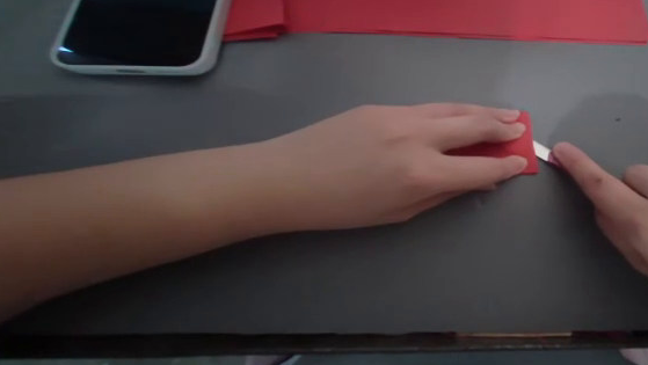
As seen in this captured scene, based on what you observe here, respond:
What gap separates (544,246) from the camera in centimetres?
17.6

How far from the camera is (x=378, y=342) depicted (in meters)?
0.210

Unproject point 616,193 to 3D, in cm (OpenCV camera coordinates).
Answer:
(12.8, 1.2, 13.8)

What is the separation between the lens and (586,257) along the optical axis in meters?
0.169

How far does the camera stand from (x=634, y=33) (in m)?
0.170

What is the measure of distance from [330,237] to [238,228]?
0.048m

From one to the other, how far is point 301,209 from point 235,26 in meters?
0.159

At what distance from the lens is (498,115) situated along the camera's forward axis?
182 millimetres

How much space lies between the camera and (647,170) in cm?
13.8

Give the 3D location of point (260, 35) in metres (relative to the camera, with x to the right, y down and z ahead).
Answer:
(-0.039, -0.116, 0.236)

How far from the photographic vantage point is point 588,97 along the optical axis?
178 mm

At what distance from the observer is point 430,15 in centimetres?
20.8

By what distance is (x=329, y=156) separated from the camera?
0.160 metres

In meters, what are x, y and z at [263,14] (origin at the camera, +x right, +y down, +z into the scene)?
(-0.038, -0.133, 0.234)
